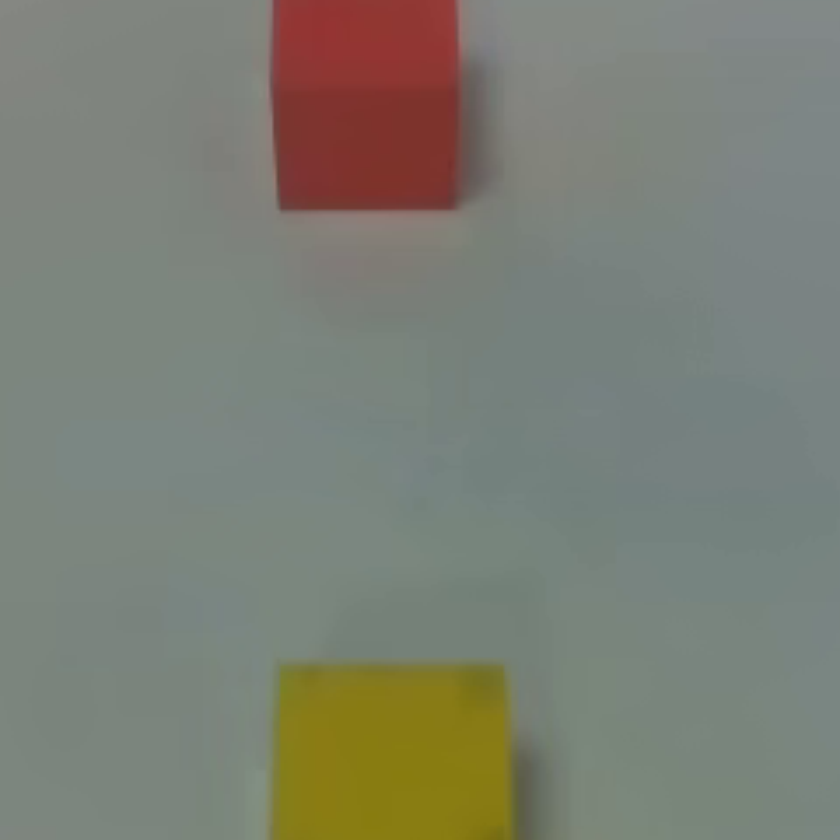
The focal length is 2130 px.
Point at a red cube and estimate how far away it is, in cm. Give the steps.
Location: (365, 71)
Opposite edges: (271, 78), (460, 78)
Span in pixels = 460 − 271 = 189 px
Physical span ≈ 3.9 cm
Distance from the camera = focal length × physical span ÷ span in pixels = 2130 × 3.9 ÷ 189 = 44.0 cm
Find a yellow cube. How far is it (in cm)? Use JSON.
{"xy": [386, 813], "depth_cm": 34.6}
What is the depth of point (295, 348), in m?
0.45
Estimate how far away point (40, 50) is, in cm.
50.4
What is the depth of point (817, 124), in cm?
49.4
